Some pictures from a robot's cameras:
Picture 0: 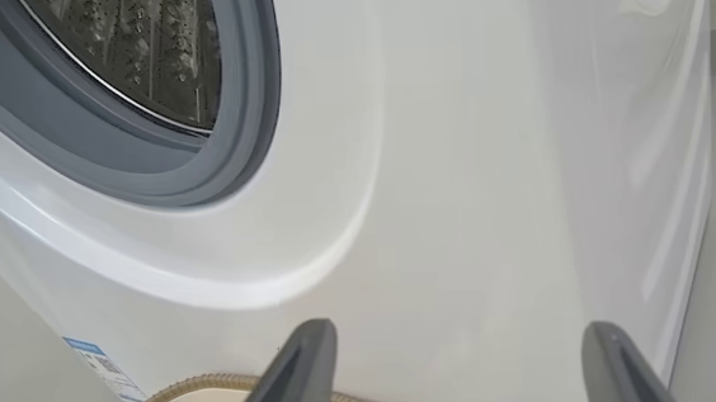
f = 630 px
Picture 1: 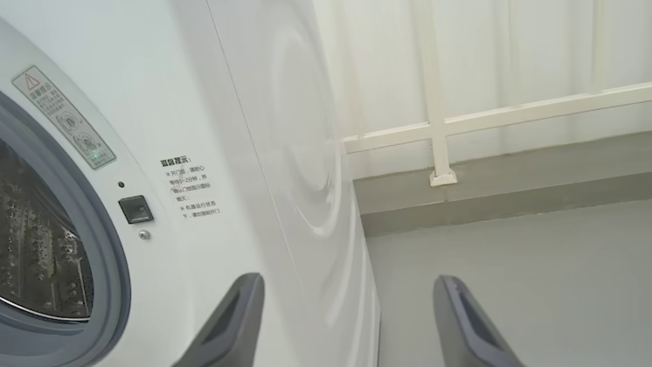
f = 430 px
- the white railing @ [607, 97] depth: 93.9 cm
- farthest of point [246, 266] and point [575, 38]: Point [575, 38]
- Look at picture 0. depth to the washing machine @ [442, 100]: 23.9 cm
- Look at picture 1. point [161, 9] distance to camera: 24.3 cm
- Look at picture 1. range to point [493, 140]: 112.0 cm
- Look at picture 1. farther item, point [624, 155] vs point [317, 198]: Point [624, 155]
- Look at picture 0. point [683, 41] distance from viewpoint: 41.5 cm
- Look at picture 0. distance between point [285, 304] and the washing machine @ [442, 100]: 19.9 cm
